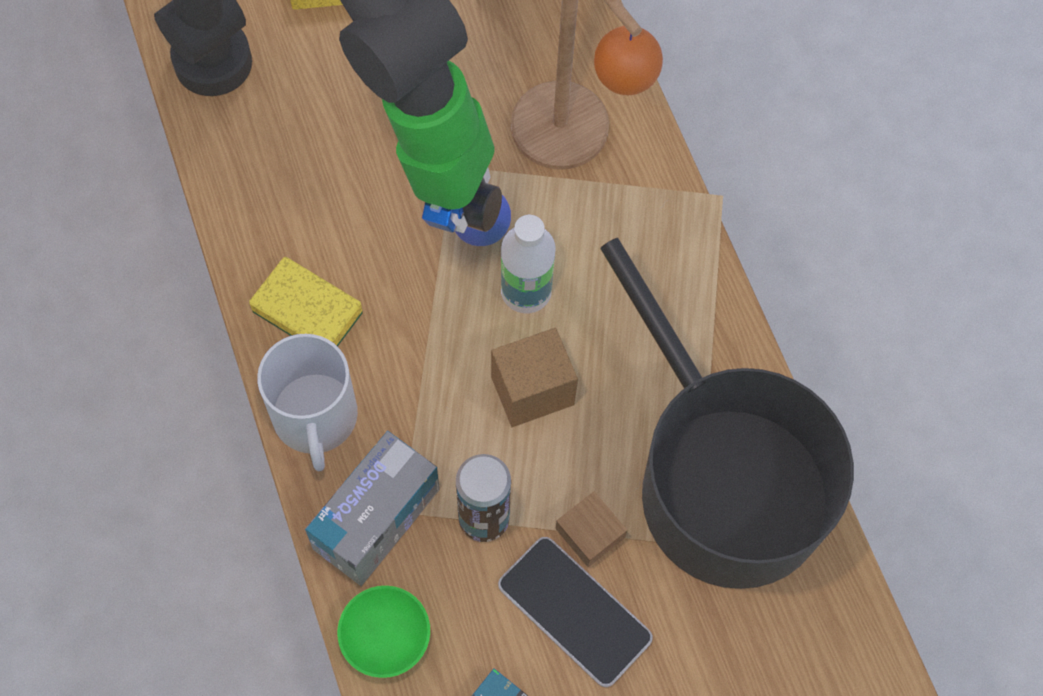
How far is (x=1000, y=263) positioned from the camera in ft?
8.191

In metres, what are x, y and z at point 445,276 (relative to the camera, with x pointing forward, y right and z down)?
(1.706, -0.084, -0.079)

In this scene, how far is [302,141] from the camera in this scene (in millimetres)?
1770

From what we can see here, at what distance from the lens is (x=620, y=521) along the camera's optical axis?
1603 millimetres

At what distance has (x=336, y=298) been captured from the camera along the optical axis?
1667mm

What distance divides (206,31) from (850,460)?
0.828 m

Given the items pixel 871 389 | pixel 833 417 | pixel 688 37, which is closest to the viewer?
pixel 833 417

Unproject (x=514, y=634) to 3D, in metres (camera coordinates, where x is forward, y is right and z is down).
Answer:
(1.559, -0.007, 0.289)

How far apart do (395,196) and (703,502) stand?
48.9 centimetres

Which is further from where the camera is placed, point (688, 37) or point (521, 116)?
point (688, 37)

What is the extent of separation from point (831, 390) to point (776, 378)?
0.887 metres

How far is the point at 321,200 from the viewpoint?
5.715ft

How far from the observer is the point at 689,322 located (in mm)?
1690

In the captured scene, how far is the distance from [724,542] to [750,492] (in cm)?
6.1

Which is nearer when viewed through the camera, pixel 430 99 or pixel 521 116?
pixel 430 99

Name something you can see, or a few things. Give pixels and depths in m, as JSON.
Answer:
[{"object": "ball", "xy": [628, 61], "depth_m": 1.465}, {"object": "mug", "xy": [306, 390], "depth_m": 1.650}]

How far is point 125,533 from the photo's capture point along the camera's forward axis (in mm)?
2300

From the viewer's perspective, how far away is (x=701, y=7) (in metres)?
2.674
